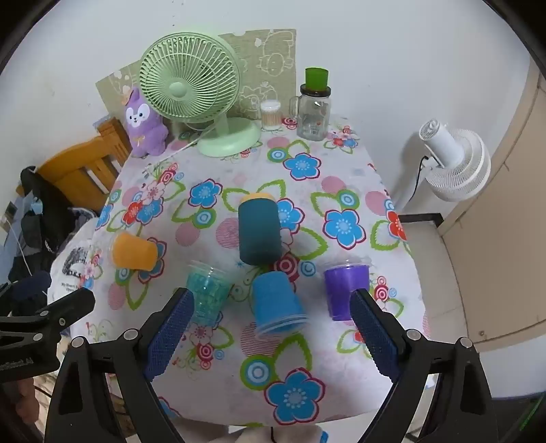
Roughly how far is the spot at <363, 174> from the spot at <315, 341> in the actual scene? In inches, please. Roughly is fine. 14 in
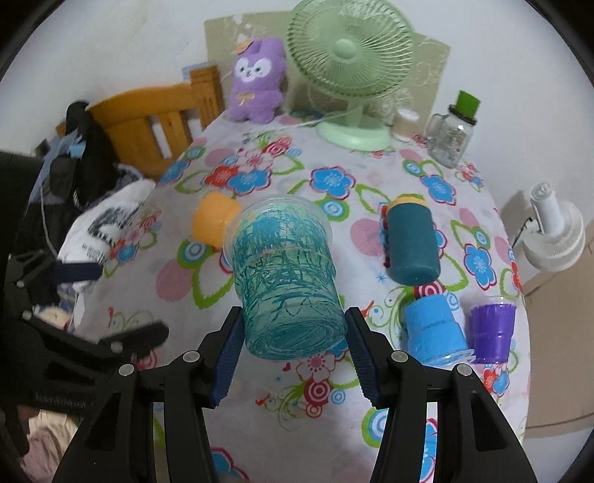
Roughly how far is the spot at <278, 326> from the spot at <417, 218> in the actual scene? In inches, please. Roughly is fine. 9 in
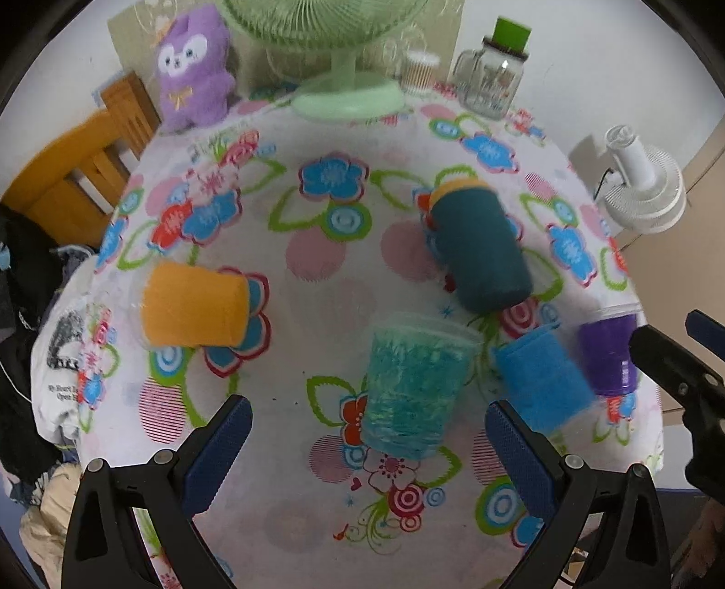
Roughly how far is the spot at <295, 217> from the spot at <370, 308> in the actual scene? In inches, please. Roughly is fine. 5 in
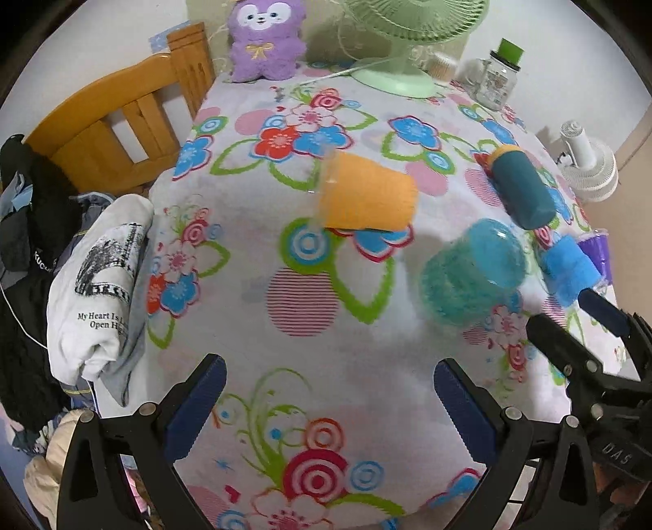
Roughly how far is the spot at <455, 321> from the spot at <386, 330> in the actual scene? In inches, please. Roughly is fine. 2 in
